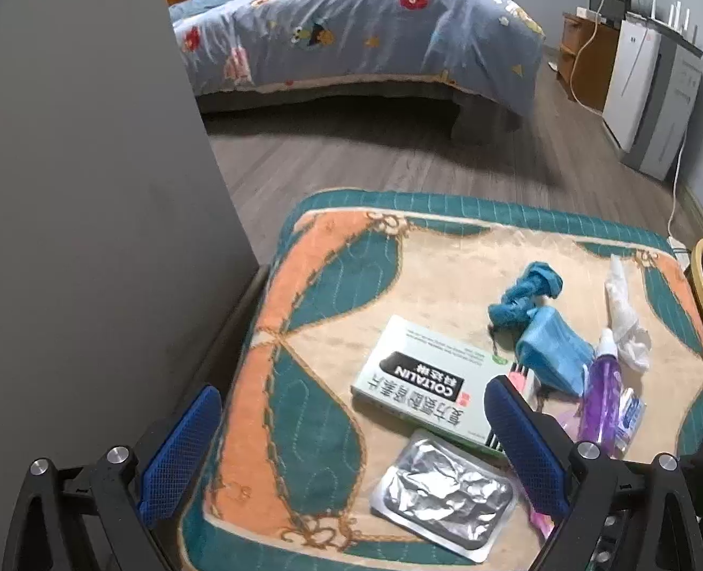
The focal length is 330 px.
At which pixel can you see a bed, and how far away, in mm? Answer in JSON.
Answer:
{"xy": [354, 29], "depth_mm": 720}

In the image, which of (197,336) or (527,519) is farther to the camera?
(197,336)

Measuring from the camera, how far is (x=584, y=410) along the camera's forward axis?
199mm

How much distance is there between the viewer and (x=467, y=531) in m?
0.163

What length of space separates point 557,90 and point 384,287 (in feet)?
6.122

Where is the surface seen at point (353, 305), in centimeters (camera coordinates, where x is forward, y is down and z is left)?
(29.4, 1.8, -0.1)

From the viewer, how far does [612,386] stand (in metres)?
0.188

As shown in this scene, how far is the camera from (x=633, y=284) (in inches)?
10.54

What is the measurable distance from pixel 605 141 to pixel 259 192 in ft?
4.416

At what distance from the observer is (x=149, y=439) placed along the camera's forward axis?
7.1cm

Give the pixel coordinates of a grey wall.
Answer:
(60, 205)

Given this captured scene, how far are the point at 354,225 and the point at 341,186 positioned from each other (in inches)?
19.14

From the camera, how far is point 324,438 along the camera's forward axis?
0.221 m

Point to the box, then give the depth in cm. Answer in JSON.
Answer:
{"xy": [423, 382], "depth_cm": 22.4}

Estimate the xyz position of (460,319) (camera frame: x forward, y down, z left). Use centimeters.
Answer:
(27.8, 2.9, -9.5)

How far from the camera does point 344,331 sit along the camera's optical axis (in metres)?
0.277

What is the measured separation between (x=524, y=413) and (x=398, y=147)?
0.924 metres

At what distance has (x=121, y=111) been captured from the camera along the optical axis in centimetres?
22.0

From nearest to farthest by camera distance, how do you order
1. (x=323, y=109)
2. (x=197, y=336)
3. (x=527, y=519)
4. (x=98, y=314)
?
(x=527, y=519) → (x=98, y=314) → (x=197, y=336) → (x=323, y=109)

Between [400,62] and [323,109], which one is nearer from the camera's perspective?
[400,62]
